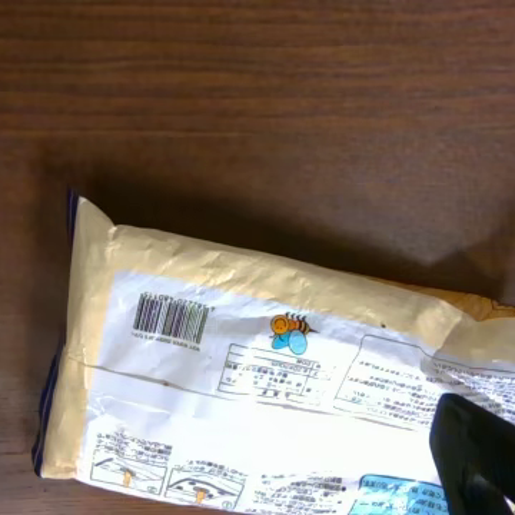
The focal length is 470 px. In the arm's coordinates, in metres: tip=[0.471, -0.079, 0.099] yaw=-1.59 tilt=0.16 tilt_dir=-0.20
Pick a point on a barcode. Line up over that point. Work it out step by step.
Barcode: pixel (169, 316)
Spot straight below the gripper: (199, 295)
Gap right in the picture ≈ -0.011 m
Gap up in the picture ≈ -0.008 m
Picture right, in the arm's axes = (cos(yaw), sin(yaw)) = (cos(-1.59), sin(-1.59)) = (-0.019, -1.000)
Picture up, in the arm's axes = (-sin(yaw), cos(yaw)) = (1.000, -0.019)
Move = gap right × picture right + gap up × picture up = -0.011 × (-0.019, -1.000) + (-0.008) × (1.000, -0.019) = (-0.008, 0.011) m
New position = tip + move = (0.471, -0.079) + (-0.008, 0.011) = (0.463, -0.068) m
Distance to move = √((-0.008)² + 0.011²) = 0.014 m
Lined up before moving (within 0.02 m)? 0.014 < 0.02, so yes
